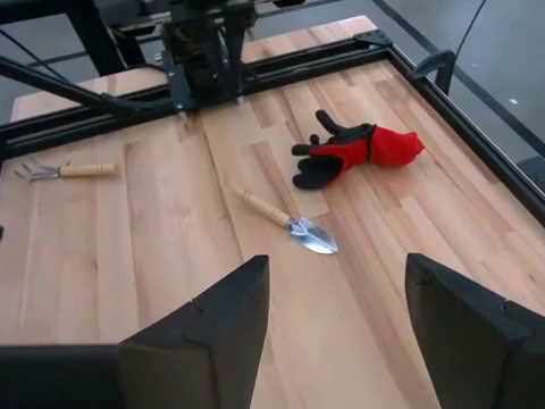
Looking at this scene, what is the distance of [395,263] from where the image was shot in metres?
0.453

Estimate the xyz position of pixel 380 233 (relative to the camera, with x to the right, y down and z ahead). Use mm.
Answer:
(146, 39, 483)

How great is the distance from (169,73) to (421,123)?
48.3cm

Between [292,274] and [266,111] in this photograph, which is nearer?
[292,274]

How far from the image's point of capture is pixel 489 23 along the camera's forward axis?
2.416 meters

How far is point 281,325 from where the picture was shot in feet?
1.394

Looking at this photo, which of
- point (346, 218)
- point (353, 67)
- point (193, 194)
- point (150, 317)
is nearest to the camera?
point (150, 317)

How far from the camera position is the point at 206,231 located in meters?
0.520

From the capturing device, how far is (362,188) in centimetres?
53.3

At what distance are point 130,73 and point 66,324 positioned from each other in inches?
20.91

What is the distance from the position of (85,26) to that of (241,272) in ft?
3.770

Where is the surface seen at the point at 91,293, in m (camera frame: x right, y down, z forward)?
(-0.228, 0.113, 0.484)

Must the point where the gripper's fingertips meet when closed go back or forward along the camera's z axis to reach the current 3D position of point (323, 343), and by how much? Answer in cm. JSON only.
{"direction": "forward", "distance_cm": 29.8}

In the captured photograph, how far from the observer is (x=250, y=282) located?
0.270 ft

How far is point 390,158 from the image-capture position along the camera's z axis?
1.717 ft

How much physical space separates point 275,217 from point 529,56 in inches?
96.72

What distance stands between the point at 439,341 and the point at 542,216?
19.53 inches

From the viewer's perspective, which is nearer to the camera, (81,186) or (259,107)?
(81,186)

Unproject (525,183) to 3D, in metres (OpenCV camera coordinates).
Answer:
(0.358, -0.030, 0.487)

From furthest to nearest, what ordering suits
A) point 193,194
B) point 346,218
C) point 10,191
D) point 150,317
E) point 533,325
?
point 10,191
point 193,194
point 346,218
point 150,317
point 533,325

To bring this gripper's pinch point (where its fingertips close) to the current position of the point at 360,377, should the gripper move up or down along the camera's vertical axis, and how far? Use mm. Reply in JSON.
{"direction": "down", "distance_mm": 164}

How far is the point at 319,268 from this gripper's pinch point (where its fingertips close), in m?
0.363

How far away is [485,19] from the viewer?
244.4cm

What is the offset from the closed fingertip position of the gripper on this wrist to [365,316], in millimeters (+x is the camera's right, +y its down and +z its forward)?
(87, 111, 310)

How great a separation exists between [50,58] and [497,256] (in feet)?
9.916

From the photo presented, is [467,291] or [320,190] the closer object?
[467,291]

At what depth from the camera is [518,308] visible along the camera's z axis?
0.066m
